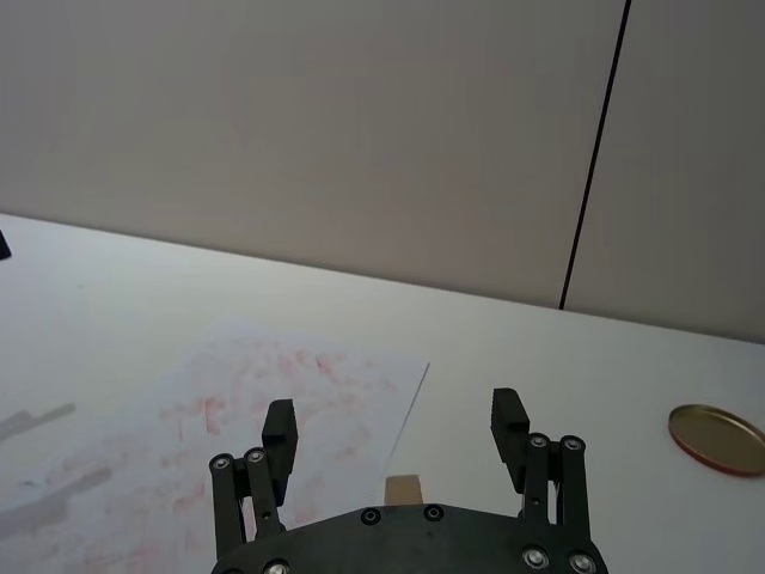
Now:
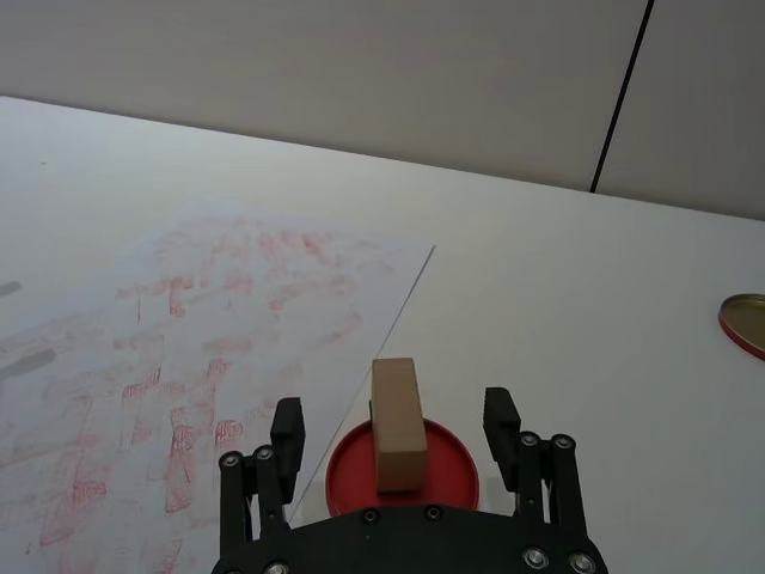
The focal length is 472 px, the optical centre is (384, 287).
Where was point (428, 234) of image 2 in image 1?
[422, 354]
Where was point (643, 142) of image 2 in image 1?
[599, 269]
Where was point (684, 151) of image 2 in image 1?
[633, 277]
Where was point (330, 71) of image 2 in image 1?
[335, 208]
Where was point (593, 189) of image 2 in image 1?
[561, 306]
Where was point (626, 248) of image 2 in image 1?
[591, 363]
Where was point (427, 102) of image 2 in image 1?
[417, 234]
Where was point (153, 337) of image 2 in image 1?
[195, 454]
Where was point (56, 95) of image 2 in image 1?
[90, 220]
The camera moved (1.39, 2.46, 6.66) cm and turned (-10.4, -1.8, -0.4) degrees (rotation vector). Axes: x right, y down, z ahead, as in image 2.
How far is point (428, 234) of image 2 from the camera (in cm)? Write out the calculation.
Same point in image 1: (422, 354)
Lens distortion: small
With the camera's turn undone = (422, 354) rotated by (10.4, 1.8, 0.4) degrees = (436, 268)
Parallax in y = 268 - 234 = 34 px
Pixels from centre = 268 - 287 = -19 px
Depth = (focal length * move down - pixels from centre * move ahead) / parallax = (472 * 2.46 - (-19) * 6.66) / 34 = (1161.12 - (-126.54)) / 34 = 1287.66 / 34 = 37.9 cm
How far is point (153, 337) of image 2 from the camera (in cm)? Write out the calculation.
Same point in image 1: (195, 454)
Lens distortion: small
With the camera's turn undone = (195, 454) rotated by (10.4, 1.8, 0.4) degrees = (219, 360)
Parallax in x = 219 - 153 = 66 px
Pixels from centre = 219 - 384 = -165 px
Depth = (focal length * move right - pixels from centre * move ahead) / parallax = (472 * 1.39 - (-165) * 6.66) / 66 = (656.08 - (-1098.9)) / 66 = 1754.98 / 66 = 26.6 cm
